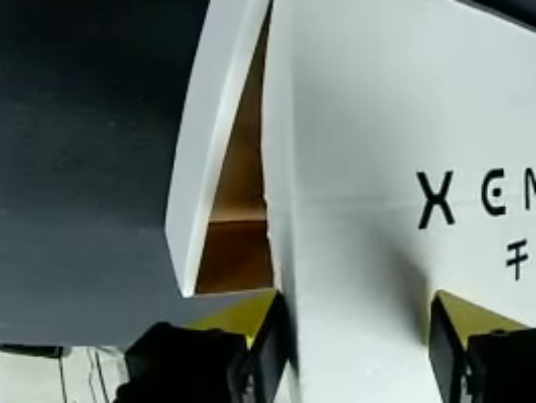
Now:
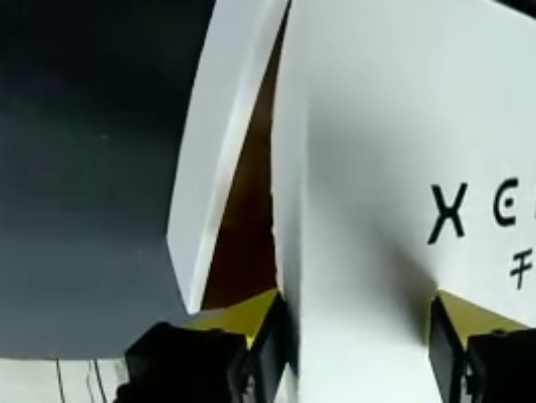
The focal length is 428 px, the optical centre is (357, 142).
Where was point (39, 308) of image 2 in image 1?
[42, 294]
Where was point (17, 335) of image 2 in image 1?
[19, 321]
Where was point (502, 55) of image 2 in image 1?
[483, 51]
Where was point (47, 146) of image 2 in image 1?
[54, 135]
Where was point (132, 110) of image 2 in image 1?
[135, 101]
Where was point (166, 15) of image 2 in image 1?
[168, 13]
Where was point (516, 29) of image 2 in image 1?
[498, 27]
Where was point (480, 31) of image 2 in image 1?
[460, 28]
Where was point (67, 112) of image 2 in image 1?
[74, 102]
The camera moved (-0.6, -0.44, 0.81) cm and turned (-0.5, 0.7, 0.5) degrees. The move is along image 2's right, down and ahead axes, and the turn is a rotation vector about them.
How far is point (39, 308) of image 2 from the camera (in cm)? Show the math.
Same point in image 1: (42, 294)
Lens distortion: too large to triangulate
Depth by eye ≈ 16.3 cm
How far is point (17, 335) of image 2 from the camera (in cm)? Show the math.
Same point in image 1: (19, 321)
Lens distortion: too large to triangulate
Depth by eye ≈ 16.6 cm
